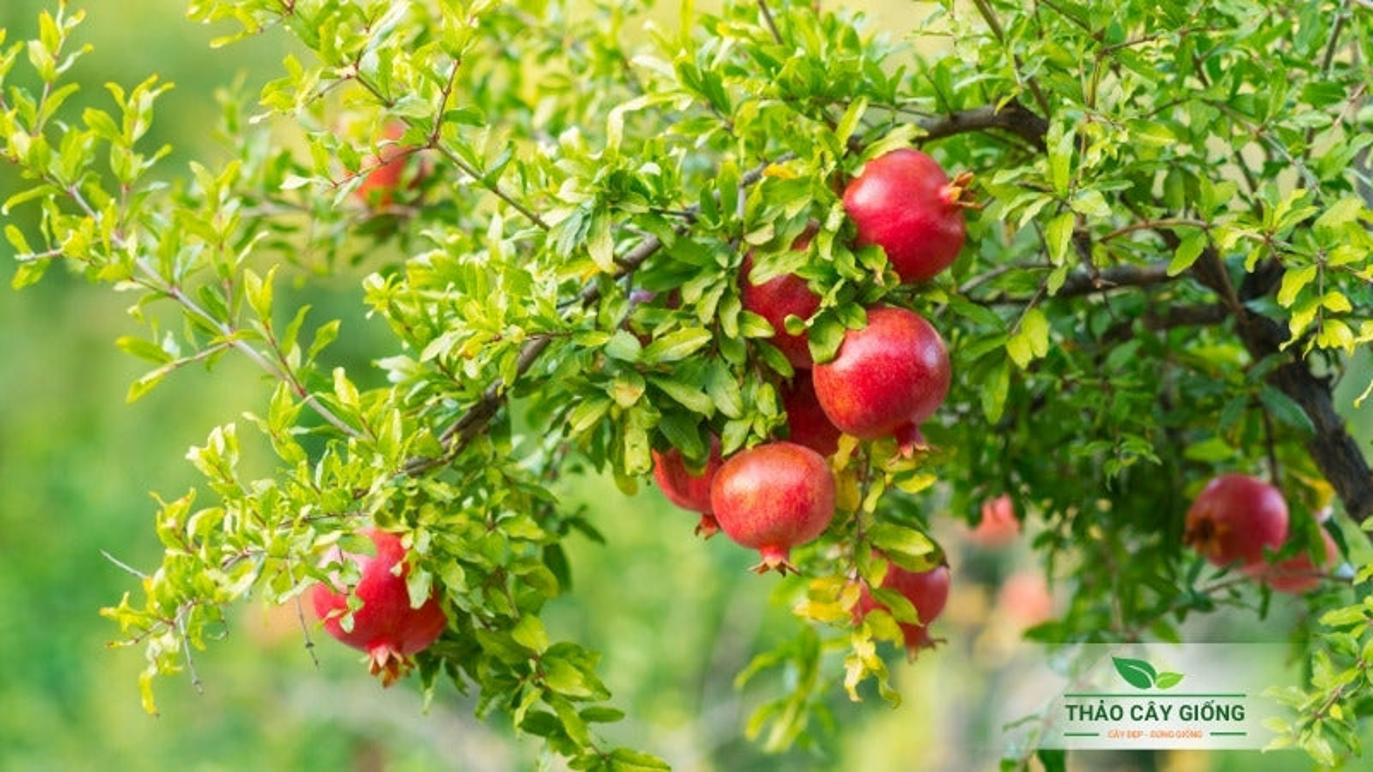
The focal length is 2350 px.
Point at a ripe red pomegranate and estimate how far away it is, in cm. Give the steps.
Pixel: (380, 609)
Endpoints: (354, 553), (407, 669)
Size in pixels = sqrt((407 - 354)^2 + (669 - 553)^2) = 128 px
Real size ≈ 8.5 cm
Distance from the camera = focal length * real size / size in pixels = 2350 * 8.5 / 128 = 156.1 cm
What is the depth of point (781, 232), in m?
1.520
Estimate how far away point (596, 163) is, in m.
1.524
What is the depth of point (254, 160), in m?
2.105
